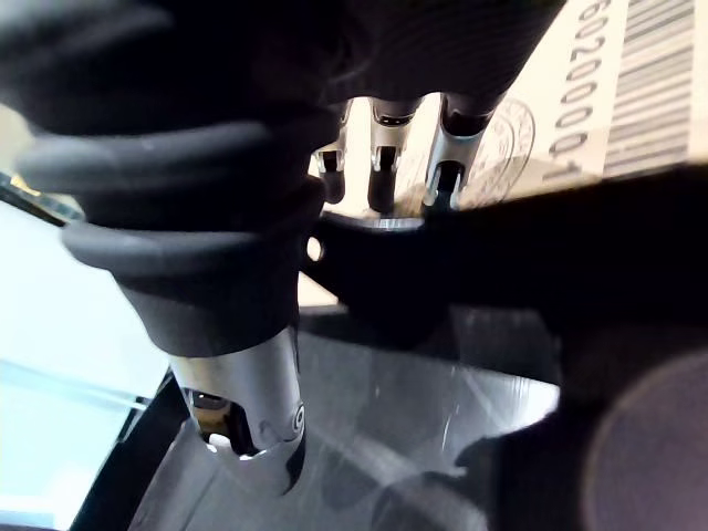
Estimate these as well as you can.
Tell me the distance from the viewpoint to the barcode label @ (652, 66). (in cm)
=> Approximately 9 centimetres.
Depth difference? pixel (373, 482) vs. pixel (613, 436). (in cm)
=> Approximately 3 centimetres.
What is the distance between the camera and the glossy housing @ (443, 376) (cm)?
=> Approximately 9 centimetres.
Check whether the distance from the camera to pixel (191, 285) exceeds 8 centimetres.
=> No.
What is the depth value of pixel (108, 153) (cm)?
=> Approximately 4 centimetres.
